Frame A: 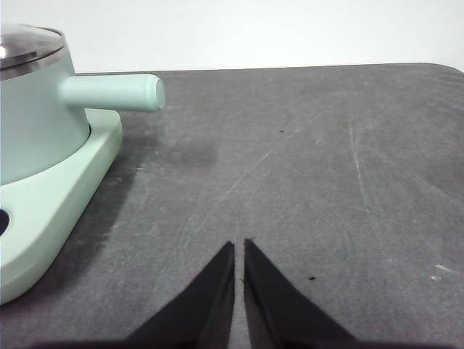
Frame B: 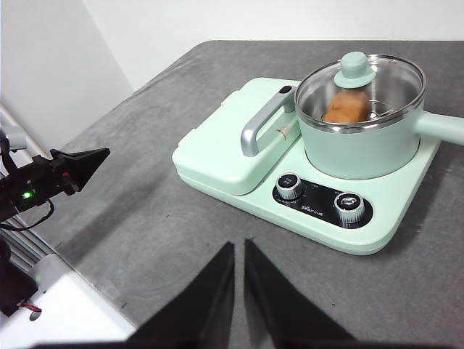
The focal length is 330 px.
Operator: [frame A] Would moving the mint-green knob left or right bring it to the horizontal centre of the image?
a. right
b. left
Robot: a
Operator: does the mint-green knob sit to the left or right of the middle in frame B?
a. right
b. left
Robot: a
